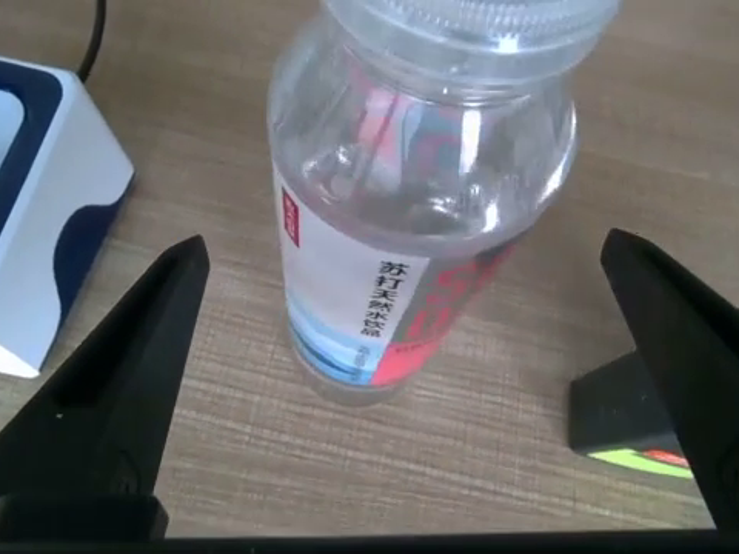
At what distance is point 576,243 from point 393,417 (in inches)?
5.31

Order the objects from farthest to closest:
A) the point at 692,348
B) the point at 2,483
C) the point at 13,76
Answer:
the point at 13,76 > the point at 692,348 > the point at 2,483

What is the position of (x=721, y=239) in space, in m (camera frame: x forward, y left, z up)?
(0.280, -0.196, 0.021)

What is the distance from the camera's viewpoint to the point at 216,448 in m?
0.21

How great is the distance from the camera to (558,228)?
0.27 meters

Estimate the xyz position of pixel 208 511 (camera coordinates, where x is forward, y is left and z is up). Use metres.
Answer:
(0.198, 0.064, -0.093)

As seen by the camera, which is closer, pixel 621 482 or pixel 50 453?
pixel 50 453

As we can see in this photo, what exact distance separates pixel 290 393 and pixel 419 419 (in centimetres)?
5.8

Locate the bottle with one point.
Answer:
(411, 216)

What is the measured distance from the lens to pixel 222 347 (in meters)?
0.23

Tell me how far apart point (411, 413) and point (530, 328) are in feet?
0.24

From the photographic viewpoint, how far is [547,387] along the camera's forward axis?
0.24 m

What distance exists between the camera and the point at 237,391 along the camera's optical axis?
0.719 ft

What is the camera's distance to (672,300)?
0.319ft

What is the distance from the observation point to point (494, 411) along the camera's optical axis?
0.751ft

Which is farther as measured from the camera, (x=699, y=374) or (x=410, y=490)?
(x=410, y=490)

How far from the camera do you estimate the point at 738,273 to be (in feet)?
0.89

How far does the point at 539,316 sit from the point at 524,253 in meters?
0.03
